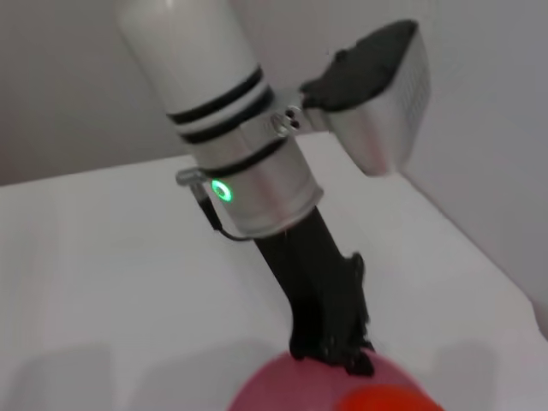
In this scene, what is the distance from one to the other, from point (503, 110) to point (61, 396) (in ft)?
1.547

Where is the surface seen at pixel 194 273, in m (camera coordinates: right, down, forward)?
(-0.092, 0.072, 0.558)

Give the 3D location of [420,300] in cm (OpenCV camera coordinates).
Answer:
(14.5, 9.6, 53.4)

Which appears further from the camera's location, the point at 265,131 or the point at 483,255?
the point at 483,255

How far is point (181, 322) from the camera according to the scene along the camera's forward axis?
0.505 meters

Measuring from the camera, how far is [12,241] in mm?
597

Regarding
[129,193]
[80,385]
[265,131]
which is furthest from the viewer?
[129,193]

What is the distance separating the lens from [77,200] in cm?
65.7

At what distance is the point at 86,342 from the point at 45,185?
11.03 inches

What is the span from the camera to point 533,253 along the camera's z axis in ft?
1.724

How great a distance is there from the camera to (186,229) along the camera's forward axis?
0.618 meters

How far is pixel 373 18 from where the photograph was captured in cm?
64.0

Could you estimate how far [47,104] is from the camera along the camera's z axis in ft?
2.858

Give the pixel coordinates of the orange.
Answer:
[384, 401]

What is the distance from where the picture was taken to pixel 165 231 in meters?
0.612

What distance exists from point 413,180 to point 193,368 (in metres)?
0.384

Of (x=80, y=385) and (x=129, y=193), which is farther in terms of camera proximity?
(x=129, y=193)

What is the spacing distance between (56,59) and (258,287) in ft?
1.751
